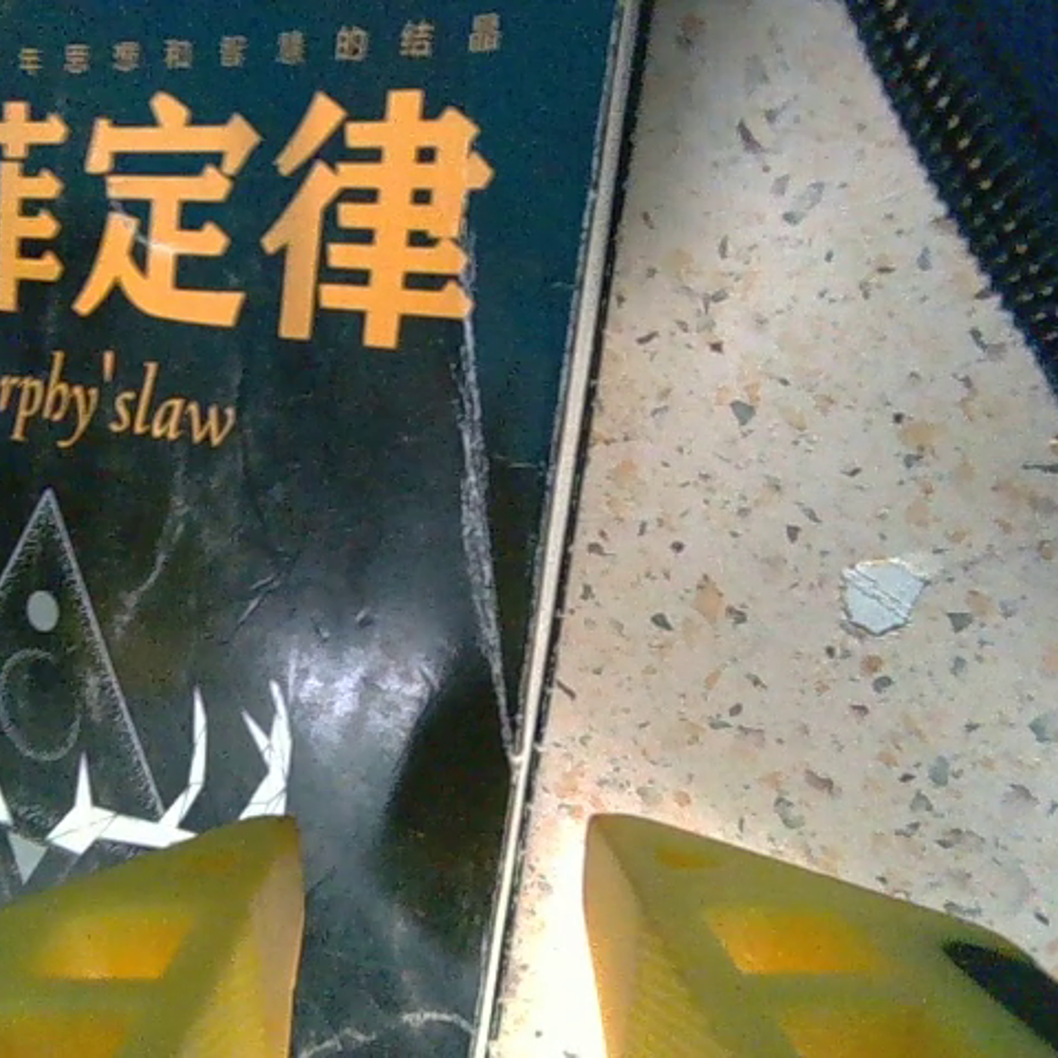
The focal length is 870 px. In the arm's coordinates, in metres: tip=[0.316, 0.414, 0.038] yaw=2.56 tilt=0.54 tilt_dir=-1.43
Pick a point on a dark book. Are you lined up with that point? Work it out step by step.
Dark book: at (168, 325)
Going straight down, the gripper lands at: (496, 797)
Offset right in the image ≈ -0.041 m
Offset up in the image ≈ 0.061 m
Image right, in the arm's axes = (cos(yaw), sin(yaw)) = (cos(2.56), sin(2.56)) = (-0.836, 0.549)
Image up, in the arm's axes = (-sin(yaw), cos(yaw)) = (-0.549, -0.836)
Move = offset right × image right + offset up × image up = -0.041 × (-0.836, 0.549) + 0.061 × (-0.549, -0.836) = (0.001, -0.074) m
Target = tip + move = (0.316, 0.414) + (0.001, -0.074) = (0.317, 0.340) m
Length of the move = √(0.001² + (-0.074)²) = 0.074 m
Lined up (within 0.02 m)? 0.074 ≥ 0.02, so no
